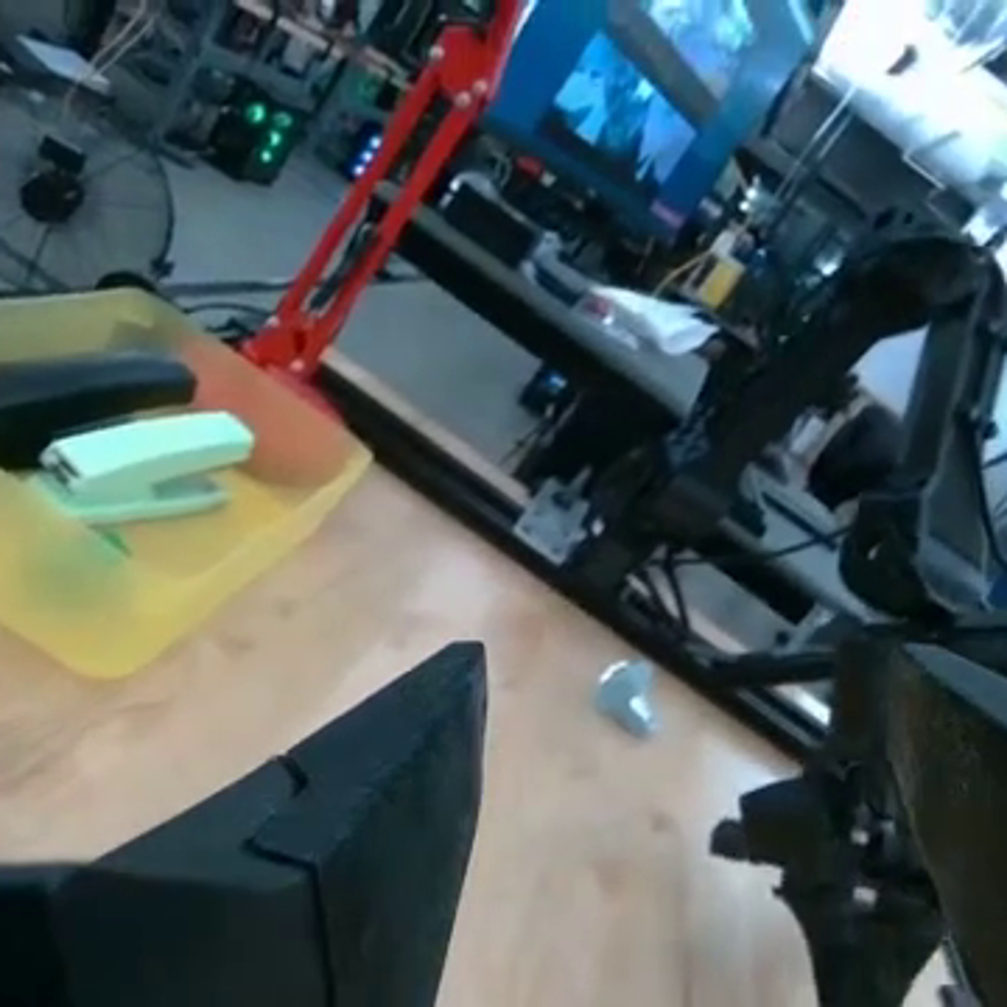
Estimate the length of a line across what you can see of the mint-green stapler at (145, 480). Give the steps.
Physical size ≈ 5.4 cm
Edges: (139, 422), (150, 519)
Size in pixels = √((150 - 139)² + (519 - 422)²) = 98 px
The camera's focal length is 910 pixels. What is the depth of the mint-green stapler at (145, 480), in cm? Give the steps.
Distance from the camera = focal length × physical size / size in pixels = 910 × 5.4 / 98 = 50.1 cm
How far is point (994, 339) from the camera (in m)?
0.564
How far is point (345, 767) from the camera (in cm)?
7.3
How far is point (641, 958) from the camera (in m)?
0.461
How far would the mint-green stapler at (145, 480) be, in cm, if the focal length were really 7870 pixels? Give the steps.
Distance from the camera = focal length × physical size / size in pixels = 7870 × 5.4 / 98 = 433.7 cm
